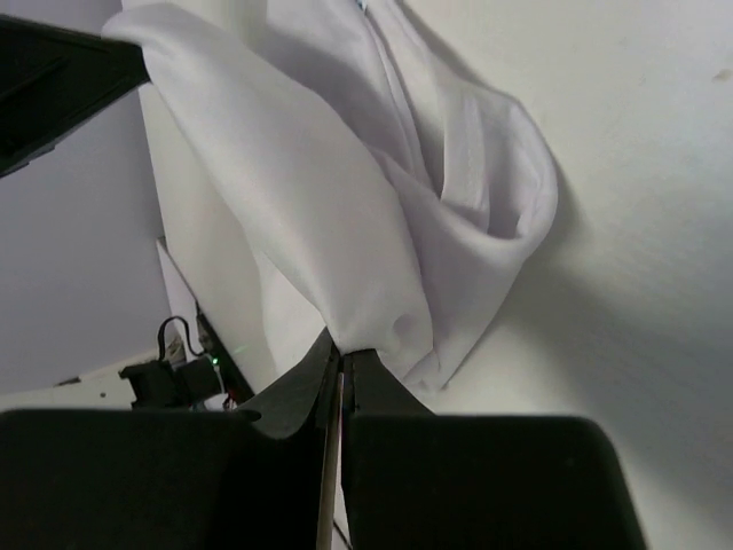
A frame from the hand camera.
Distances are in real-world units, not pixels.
Calculate the distance from the spot at 335,93 to the spot at 168,50. No need to be exact.
8 cm

Find the real distance, not the image one, between the spot at 317,214 and the spot at 76,410. No need to be exact.
11 cm

What's the distance from my viewpoint to the spot at 181,256? No need to be exact.
71 cm

The spot at 651,460 or the spot at 76,410, farther from camera?
The spot at 651,460

